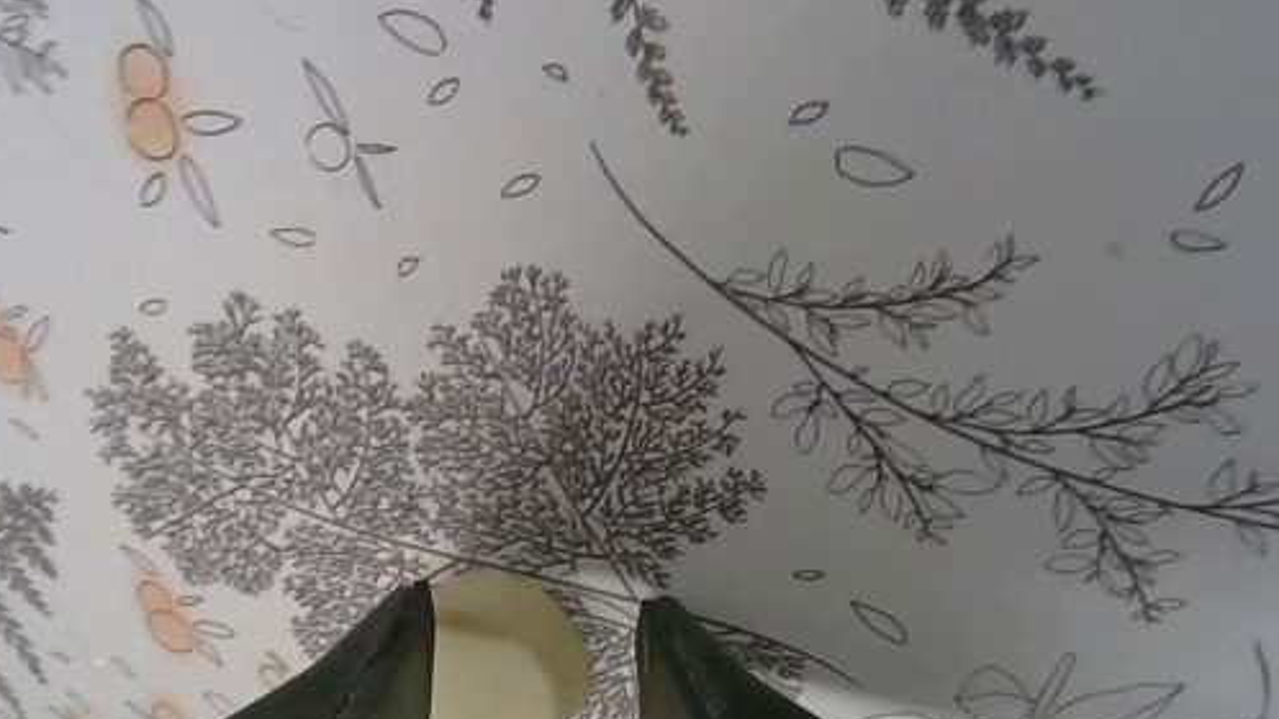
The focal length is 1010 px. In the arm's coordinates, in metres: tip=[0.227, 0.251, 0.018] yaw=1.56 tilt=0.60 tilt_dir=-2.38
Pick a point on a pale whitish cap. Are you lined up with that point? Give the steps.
Pale whitish cap: at (496, 671)
Spot straight below the gripper: (548, 598)
Offset right in the picture ≈ -0.006 m
Offset up in the picture ≈ -0.010 m
Picture right, in the arm's axes = (cos(yaw), sin(yaw)) = (cos(1.56), sin(1.56)) = (0.011, 1.000)
Picture up, in the arm's axes = (-sin(yaw), cos(yaw)) = (-1.000, 0.011)
Move = offset right · picture right + offset up · picture up = -0.006 · (0.011, 1.000) + (-0.010) · (-1.000, 0.011) = (0.010, -0.006) m
Goal = tip + move = (0.227, 0.251) + (0.010, -0.006) = (0.237, 0.245) m
Length of the move = √(0.010² + (-0.006)²) = 0.012 m
Lined up (within 0.02 m)? 0.012 < 0.02, so yes
